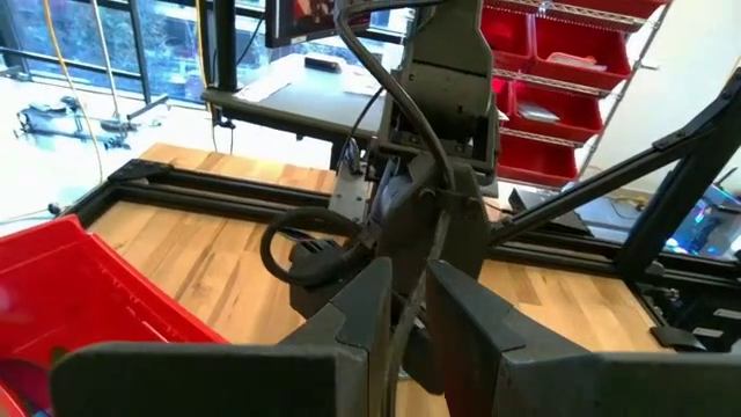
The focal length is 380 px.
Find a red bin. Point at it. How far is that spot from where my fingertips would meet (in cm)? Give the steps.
Where the fingertips would meet: pixel (408, 277), depth ≈ 11.0 cm
Red bin: pixel (562, 38), depth ≈ 204.6 cm
Forward = object depth - fingertip depth = 204.6 - 11.0 = 193.6 cm
Right of the fingertips ≈ 102.5 cm
Down from the fingertips ≈ -97.3 cm
Distance = sqrt(forward^2 + right^2 + down^2) = sqrt(193.6^2 + 102.5^2 + (-97.3)^2) = 239.7 cm
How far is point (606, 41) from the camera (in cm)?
202.3
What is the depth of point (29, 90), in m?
2.892
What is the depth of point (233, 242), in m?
0.475
